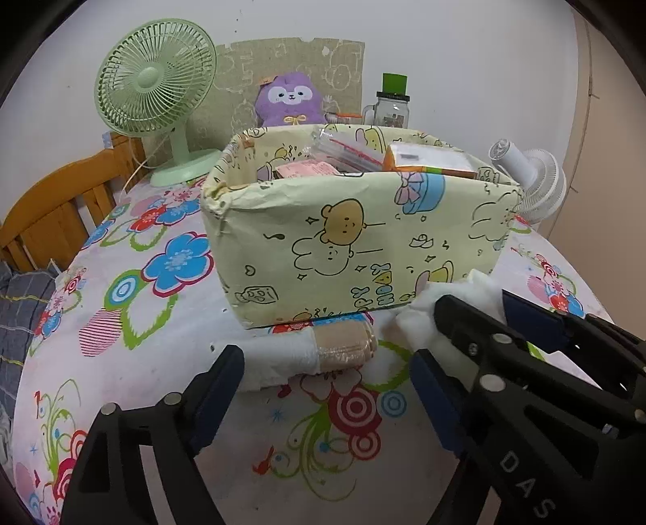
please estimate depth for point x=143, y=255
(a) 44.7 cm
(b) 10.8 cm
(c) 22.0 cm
(c) 22.0 cm
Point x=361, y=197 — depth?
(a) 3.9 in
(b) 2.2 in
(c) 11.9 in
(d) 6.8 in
(a) 3.9 in
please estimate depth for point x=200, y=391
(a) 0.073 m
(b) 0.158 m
(a) 0.073 m
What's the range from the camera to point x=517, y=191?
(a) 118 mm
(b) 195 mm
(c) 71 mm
(a) 118 mm
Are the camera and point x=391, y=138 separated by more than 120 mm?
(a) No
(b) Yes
(b) Yes
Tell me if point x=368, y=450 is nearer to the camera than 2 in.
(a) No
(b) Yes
(a) No
